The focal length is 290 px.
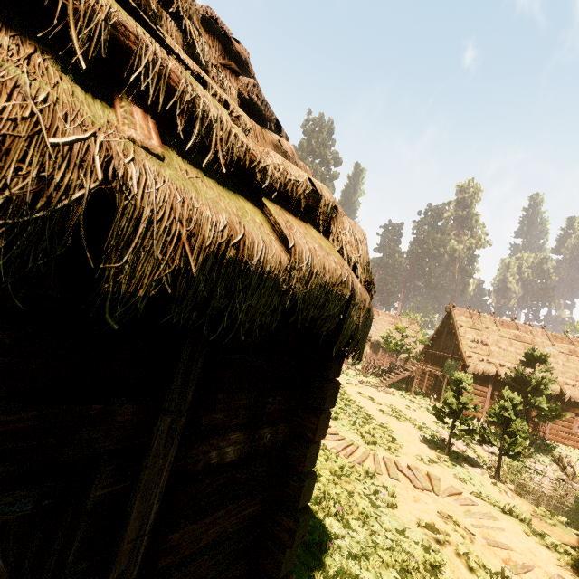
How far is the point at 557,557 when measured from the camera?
7559mm

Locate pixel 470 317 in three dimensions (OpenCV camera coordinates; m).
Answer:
(15.06, 2.29, 24.03)

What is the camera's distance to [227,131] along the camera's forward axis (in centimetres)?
171

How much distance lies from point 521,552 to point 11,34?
11903mm

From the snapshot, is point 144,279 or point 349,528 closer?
point 144,279

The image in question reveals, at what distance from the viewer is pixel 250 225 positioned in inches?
63.5

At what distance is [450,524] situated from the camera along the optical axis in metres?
7.13

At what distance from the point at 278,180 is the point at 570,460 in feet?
75.5

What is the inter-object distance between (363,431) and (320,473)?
505 cm

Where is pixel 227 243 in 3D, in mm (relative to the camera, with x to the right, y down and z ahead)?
(-333, -246, 1557)

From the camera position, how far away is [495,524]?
812cm

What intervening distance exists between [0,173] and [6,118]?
14 centimetres

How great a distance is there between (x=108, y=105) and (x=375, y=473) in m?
10.5

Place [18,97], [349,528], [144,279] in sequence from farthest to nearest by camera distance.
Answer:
[349,528]
[144,279]
[18,97]

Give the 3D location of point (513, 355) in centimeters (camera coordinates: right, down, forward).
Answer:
(1634, 479, 2112)

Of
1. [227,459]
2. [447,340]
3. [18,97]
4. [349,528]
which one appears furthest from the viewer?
[447,340]

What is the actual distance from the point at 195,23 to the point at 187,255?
10.2 ft

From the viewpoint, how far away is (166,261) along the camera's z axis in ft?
3.76

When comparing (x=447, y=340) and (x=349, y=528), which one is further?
(x=447, y=340)

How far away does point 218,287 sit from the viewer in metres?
1.40

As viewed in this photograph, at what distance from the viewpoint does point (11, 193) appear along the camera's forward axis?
75 centimetres

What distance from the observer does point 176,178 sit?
125 centimetres

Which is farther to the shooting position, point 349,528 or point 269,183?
point 349,528
